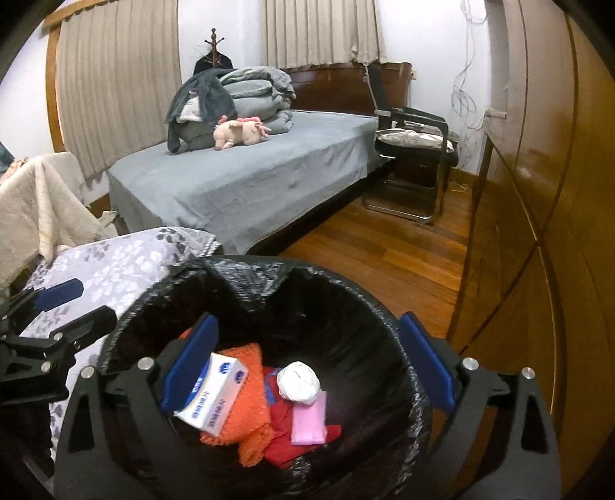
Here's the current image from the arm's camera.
Comparing the point at (131,145) and the round trash bin at (268,284), the smaller distance from the camera belongs to the round trash bin at (268,284).
For the point at (396,314) versus the small pink packet at (309,419), closer to the camera is the small pink packet at (309,419).
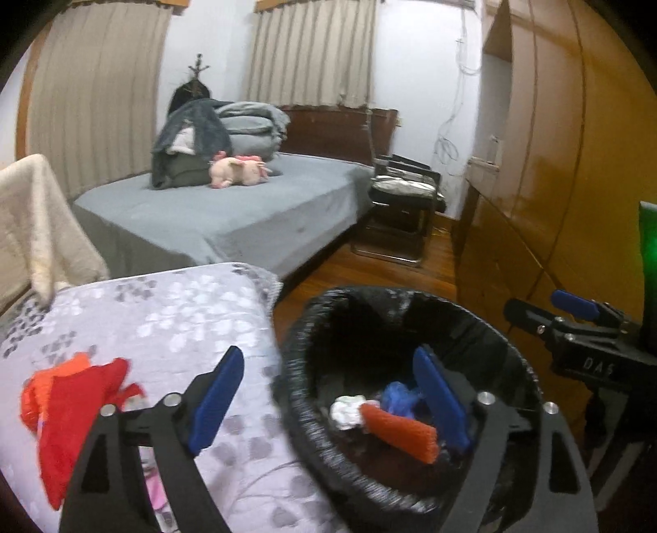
Comparing the point at (329,353) and the black-lined trash bin at (304,340), the smaller distance from the camera belongs to the black-lined trash bin at (304,340).
For the point at (247,187) versus the point at (304,273), closer to the camera is the point at (247,187).
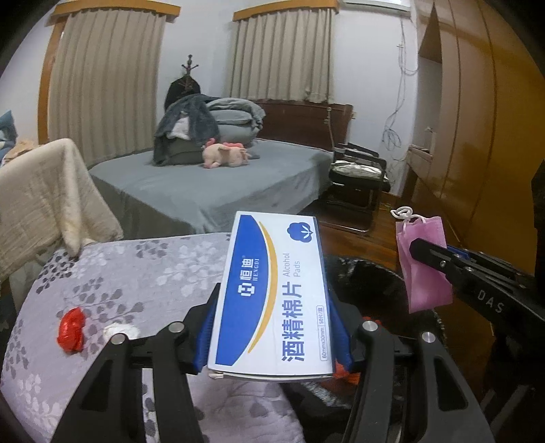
Comparing the point at (305,392) and the pink plush pig at (223,155), the smaller distance from the camera belongs to the point at (305,392).
For the point at (383,244) versus the point at (149,126), closer to the camera is the point at (383,244).
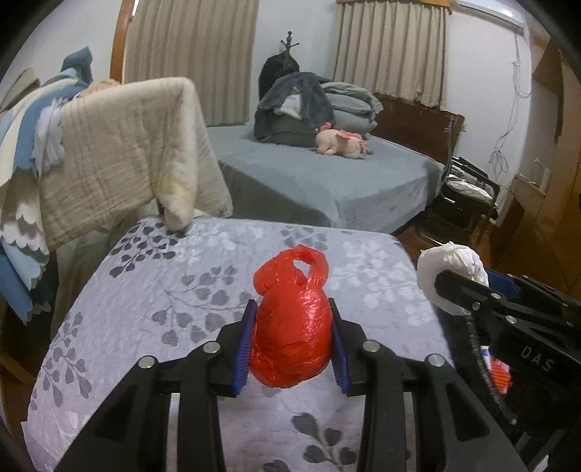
Comparing the white bag at (444,265) and the tied red plastic bag at (291,326), the smaller distance from the camera belongs to the tied red plastic bag.
For the lilac leaf-print quilt at (174,290) versus the grey bed at (308,174), closer to the camera is the lilac leaf-print quilt.
